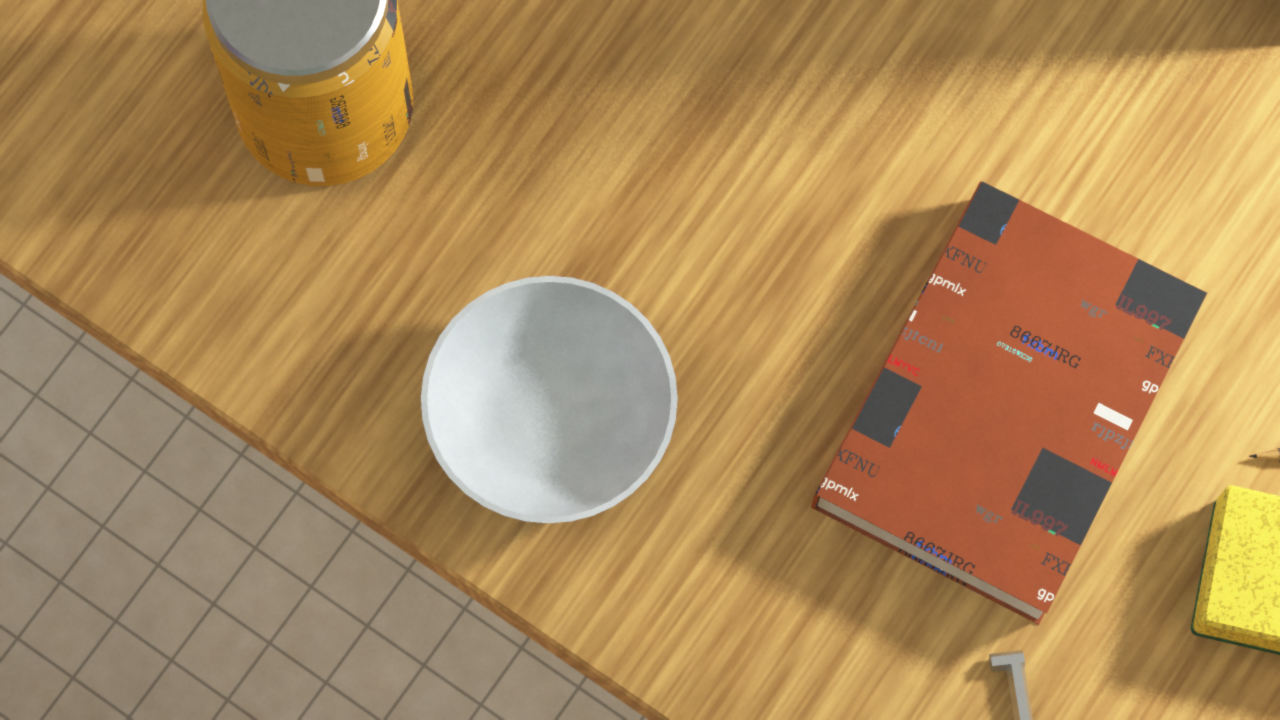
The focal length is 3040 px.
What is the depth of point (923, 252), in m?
1.496
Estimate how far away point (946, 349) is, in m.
1.453
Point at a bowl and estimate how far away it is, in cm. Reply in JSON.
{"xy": [549, 399], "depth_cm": 146.9}
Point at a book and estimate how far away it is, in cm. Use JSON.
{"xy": [1009, 402], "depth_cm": 144.6}
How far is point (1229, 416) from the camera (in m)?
1.474
